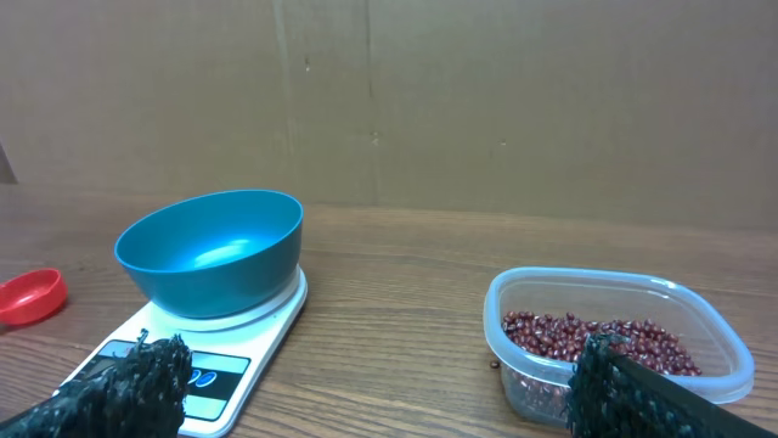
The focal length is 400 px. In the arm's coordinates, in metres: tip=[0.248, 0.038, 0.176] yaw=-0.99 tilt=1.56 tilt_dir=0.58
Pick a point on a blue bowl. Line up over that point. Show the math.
Blue bowl: at (209, 253)
Where the gripper would land: below the picture
Error right in the picture ≈ -0.203 m
Error up in the picture ≈ 0.307 m
Picture right, in the arm's axes = (cos(yaw), sin(yaw)) = (cos(-0.99), sin(-0.99)) = (0.549, -0.836)
Picture up, in the arm's axes = (-sin(yaw), cos(yaw)) = (0.836, 0.549)
Move = error right × picture right + error up × picture up = -0.203 × (0.549, -0.836) + 0.307 × (0.836, 0.549) = (0.145, 0.338) m
New position = tip + move = (0.248, 0.038) + (0.145, 0.338) = (0.393, 0.376) m
Distance to move = √(0.145² + 0.338²) = 0.368 m
Lined up before the move (within 0.02 m)? 0.368 ≥ 0.02, so no
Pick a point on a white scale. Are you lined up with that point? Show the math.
White scale: at (234, 342)
Where the gripper would land: below the picture
Error right in the picture ≈ -0.138 m
Error up in the picture ≈ 0.190 m
Picture right, in the arm's axes = (cos(yaw), sin(yaw)) = (cos(-0.99), sin(-0.99)) = (0.549, -0.836)
Picture up, in the arm's axes = (-sin(yaw), cos(yaw)) = (0.836, 0.549)
Move = error right × picture right + error up × picture up = -0.138 × (0.549, -0.836) + 0.190 × (0.836, 0.549) = (0.083, 0.220) m
New position = tip + move = (0.248, 0.038) + (0.083, 0.220) = (0.331, 0.258) m
Distance to move = √(0.083² + 0.220²) = 0.235 m
Lined up (within 0.02 m)? 0.235 ≥ 0.02, so no
